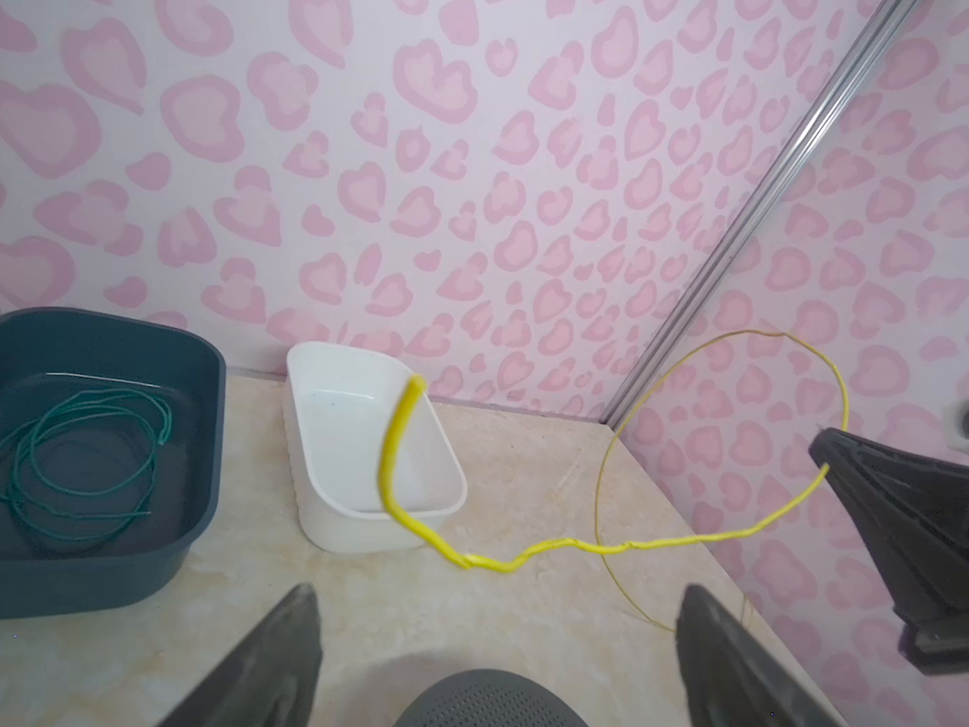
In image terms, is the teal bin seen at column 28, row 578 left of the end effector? yes
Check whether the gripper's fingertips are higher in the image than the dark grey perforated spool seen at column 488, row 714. yes
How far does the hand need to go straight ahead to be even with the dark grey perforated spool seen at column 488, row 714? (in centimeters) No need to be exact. 11 cm
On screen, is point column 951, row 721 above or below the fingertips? below
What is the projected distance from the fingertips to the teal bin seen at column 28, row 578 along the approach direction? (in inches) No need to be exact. 5 in
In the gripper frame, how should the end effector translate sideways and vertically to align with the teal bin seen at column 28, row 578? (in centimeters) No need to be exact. 26 cm left and 14 cm down
